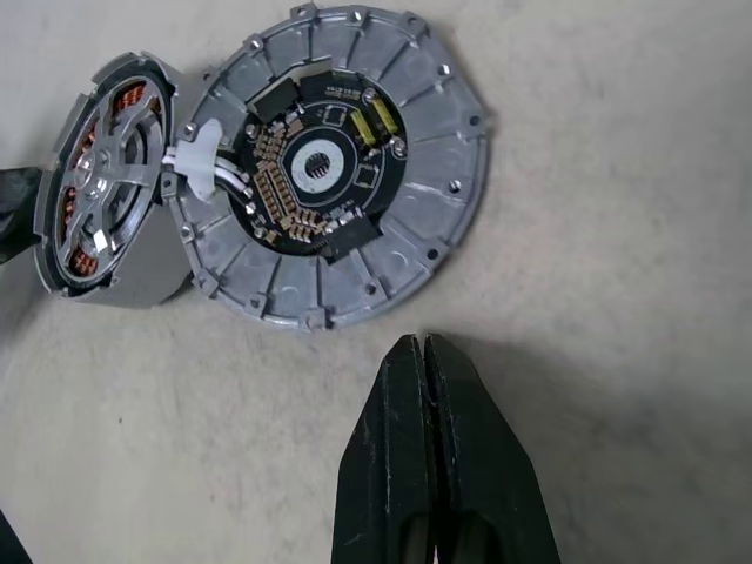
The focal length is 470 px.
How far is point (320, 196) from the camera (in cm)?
12.3
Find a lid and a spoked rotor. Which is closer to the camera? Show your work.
Lid: at (335, 163), depth ≈ 12.3 cm
Spoked rotor: at (103, 183), depth ≈ 15.8 cm
Compare the depths: 12.3 < 15.8
Answer: lid
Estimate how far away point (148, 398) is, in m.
0.164
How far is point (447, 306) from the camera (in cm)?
10.9
